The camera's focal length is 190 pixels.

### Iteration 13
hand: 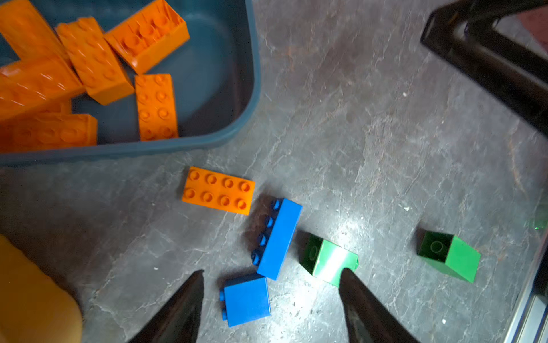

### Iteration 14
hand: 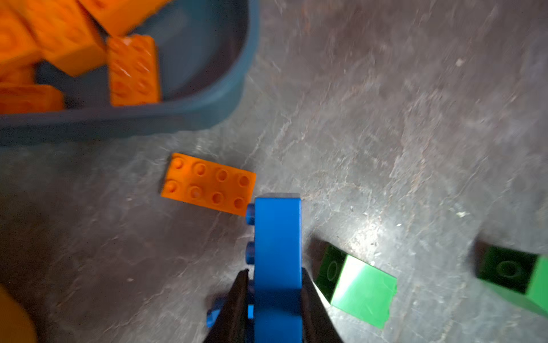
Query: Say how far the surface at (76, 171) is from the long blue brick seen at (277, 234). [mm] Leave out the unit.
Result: 164
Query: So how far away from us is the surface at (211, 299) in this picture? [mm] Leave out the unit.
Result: 144
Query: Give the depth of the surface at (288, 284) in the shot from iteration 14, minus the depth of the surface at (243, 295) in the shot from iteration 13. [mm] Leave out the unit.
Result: -96
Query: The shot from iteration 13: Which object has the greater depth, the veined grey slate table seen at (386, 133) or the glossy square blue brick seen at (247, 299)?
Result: veined grey slate table
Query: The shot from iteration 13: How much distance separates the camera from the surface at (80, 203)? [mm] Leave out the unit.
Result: 171
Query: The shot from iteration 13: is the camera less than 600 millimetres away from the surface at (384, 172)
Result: Yes
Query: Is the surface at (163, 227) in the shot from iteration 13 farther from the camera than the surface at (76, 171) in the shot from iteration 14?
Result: Yes
